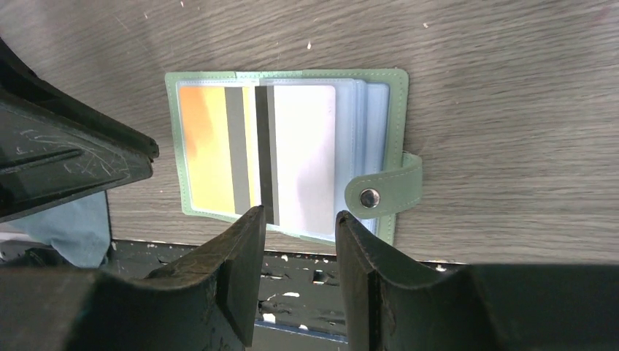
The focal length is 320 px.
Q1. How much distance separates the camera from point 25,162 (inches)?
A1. 6.1 in

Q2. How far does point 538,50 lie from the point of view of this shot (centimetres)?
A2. 13.3 cm

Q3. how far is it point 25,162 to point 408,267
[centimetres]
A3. 18.5 cm

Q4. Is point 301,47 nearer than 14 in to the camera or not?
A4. yes

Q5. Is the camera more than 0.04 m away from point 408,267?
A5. yes

